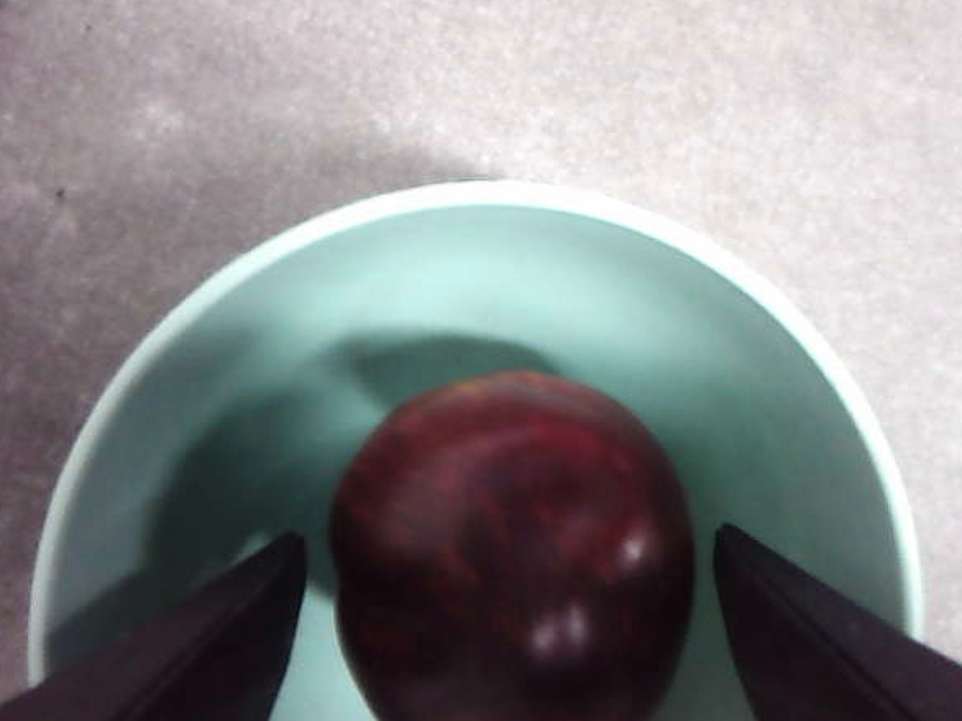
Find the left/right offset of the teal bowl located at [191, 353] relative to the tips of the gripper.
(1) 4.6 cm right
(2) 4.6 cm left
2
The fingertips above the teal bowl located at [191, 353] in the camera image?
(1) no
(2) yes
1
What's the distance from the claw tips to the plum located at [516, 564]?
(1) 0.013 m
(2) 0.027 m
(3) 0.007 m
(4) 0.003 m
2
